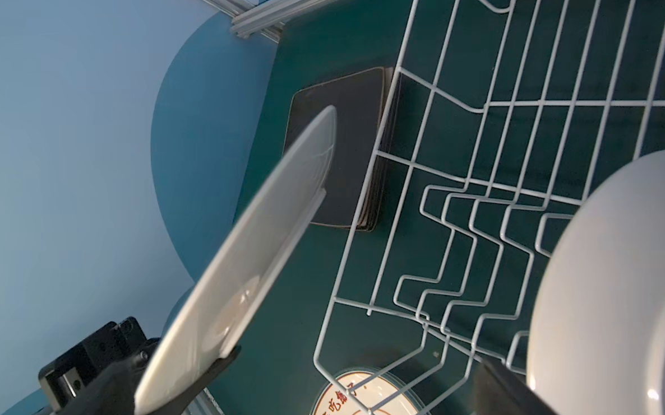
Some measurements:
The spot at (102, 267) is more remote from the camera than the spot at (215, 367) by 430 mm.
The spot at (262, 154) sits 755 mm from the camera.
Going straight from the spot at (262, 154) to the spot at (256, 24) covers 249 mm.
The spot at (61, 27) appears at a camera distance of 581 mm.
